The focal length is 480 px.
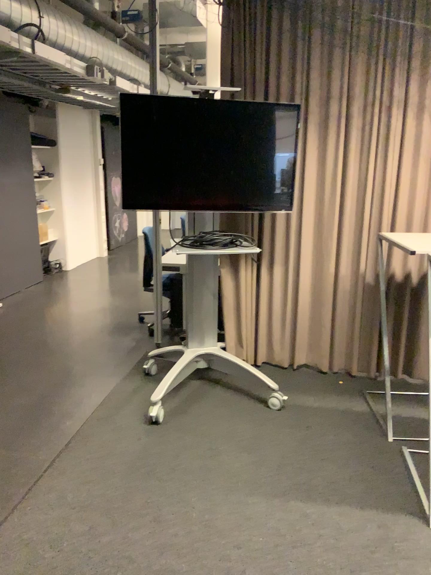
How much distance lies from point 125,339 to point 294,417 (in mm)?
1828

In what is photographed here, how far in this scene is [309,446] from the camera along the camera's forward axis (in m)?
2.62

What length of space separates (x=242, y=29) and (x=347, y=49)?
685 millimetres

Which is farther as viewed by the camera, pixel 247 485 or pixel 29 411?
pixel 29 411

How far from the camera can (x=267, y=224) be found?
3.34 m

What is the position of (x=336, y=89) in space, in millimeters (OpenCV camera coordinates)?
(793, -1241, 3098)

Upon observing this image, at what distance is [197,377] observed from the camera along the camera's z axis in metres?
3.46

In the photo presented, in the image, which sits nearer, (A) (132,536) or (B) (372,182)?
(A) (132,536)

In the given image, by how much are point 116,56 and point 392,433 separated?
3.98m

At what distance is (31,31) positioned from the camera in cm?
321

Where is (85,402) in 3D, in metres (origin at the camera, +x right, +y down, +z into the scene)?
(-0.83, 0.77, 3.06)

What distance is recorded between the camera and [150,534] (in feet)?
6.58

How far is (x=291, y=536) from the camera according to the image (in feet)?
6.57

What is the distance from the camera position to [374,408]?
3.03 m

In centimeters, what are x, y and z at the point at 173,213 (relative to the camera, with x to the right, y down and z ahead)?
(-28, -45, 317)

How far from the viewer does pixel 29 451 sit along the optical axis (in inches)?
100

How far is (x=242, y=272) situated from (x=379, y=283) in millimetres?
951

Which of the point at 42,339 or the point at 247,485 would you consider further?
the point at 42,339

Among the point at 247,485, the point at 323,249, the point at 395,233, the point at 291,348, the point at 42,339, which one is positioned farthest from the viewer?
the point at 42,339

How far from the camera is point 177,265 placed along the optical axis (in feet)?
10.4

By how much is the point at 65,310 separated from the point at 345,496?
140 inches

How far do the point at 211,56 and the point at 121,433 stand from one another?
7.96 feet

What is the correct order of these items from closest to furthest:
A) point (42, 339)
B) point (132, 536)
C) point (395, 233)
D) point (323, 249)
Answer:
1. point (132, 536)
2. point (395, 233)
3. point (323, 249)
4. point (42, 339)
